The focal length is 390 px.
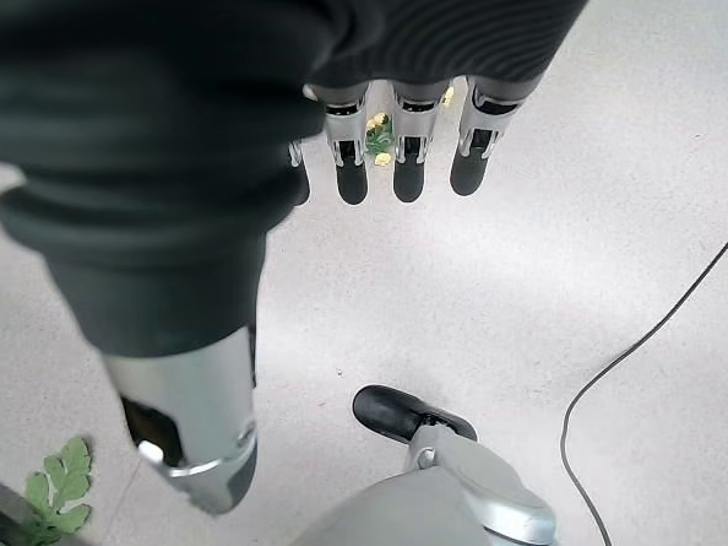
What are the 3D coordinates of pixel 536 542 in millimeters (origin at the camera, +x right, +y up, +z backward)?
(113, -178, -249)

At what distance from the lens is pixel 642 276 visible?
2.000ft

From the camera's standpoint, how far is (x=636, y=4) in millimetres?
722

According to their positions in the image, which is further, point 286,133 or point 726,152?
point 726,152

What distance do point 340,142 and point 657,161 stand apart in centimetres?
70.3

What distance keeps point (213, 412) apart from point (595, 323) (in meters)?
0.647

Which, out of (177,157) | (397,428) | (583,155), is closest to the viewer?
(177,157)

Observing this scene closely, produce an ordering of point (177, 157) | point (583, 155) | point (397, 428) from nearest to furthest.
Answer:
1. point (177, 157)
2. point (397, 428)
3. point (583, 155)

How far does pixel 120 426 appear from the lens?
1.950ft

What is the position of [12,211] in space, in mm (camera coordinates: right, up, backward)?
(-50, 9, -54)

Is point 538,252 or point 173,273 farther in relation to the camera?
point 538,252

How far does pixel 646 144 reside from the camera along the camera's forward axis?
66.0 cm

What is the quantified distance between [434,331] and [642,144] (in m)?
0.469

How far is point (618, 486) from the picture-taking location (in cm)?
54.4

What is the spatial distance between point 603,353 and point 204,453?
0.646 meters

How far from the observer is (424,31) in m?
0.079

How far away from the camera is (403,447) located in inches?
22.26

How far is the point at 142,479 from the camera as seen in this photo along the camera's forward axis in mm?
573

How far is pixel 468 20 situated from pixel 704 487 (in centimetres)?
74.2

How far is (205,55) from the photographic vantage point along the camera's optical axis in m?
0.049

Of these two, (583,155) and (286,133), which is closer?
(286,133)

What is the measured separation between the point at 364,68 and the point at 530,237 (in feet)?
1.984

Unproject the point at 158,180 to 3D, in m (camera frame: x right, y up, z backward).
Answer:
(-0.028, 0.013, -0.053)
